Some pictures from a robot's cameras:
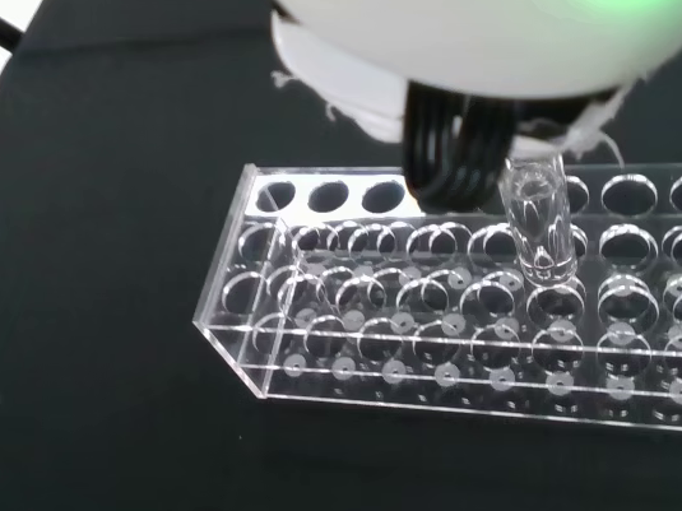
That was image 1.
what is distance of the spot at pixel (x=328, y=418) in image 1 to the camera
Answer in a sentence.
Along the camera's viewing axis, the spot at pixel (x=328, y=418) in image 1 is 0.344 meters out.
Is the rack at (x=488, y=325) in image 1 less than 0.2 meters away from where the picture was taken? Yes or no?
No
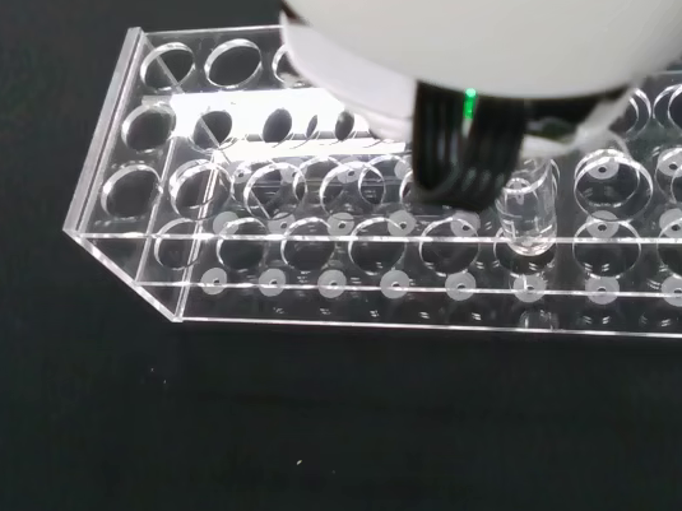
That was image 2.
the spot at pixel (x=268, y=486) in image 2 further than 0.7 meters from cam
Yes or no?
No
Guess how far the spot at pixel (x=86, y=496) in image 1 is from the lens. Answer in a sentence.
In camera coordinates, the spot at pixel (x=86, y=496) in image 1 has a depth of 0.354 meters.
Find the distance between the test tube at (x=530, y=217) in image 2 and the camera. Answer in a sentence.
Measured from the camera, the test tube at (x=530, y=217) in image 2 is 0.270 meters away.
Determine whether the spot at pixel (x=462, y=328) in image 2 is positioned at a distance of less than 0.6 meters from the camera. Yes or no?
Yes
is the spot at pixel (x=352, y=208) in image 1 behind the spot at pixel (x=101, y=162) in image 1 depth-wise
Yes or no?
No
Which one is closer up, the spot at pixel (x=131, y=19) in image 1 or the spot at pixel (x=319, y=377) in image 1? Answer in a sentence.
Comparing how far the spot at pixel (x=131, y=19) in image 1 and the spot at pixel (x=319, y=377) in image 1 are from the camera, the nearer is the spot at pixel (x=319, y=377) in image 1.
